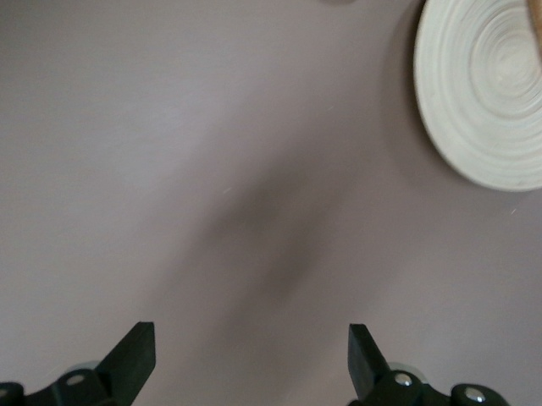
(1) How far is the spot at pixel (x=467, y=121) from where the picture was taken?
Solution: approximately 375 mm
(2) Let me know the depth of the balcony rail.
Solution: not in view
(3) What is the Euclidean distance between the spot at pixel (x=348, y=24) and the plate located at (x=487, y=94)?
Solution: approximately 181 mm
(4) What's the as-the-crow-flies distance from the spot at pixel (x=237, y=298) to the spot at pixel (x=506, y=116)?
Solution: approximately 384 mm
